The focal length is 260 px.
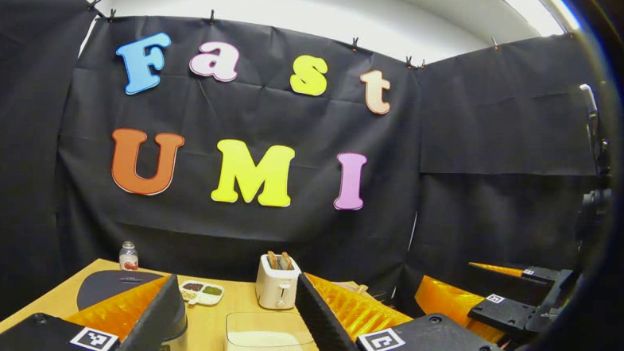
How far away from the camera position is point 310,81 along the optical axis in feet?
3.722

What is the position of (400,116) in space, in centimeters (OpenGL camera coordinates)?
(46.3, 32.9, -121.2)

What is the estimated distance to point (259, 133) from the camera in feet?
3.482

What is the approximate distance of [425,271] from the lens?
1071 millimetres

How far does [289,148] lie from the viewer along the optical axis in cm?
111.3

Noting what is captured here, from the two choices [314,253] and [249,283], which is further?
[314,253]

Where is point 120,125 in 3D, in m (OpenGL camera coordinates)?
(-0.795, 0.244, -0.828)

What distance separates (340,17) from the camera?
134.2cm

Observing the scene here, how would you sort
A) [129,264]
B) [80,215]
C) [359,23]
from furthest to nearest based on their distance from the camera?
[359,23] → [80,215] → [129,264]

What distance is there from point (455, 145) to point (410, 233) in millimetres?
534

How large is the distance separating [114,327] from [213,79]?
113.3cm

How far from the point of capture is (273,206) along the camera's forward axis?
3.533 ft

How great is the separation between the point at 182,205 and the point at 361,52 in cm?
125.7

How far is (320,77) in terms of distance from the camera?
1.151 m

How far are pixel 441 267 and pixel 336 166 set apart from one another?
2.580 feet

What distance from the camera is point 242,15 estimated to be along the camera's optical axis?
113.1cm

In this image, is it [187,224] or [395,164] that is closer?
[187,224]

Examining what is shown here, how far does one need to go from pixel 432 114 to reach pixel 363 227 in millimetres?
752

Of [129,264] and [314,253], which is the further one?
[314,253]

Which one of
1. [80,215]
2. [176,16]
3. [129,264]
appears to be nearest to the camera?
[129,264]

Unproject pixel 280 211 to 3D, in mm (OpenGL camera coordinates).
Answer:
(-134, -178, -1081)

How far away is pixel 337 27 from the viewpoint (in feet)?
4.316

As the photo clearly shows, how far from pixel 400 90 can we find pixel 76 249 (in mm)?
1806
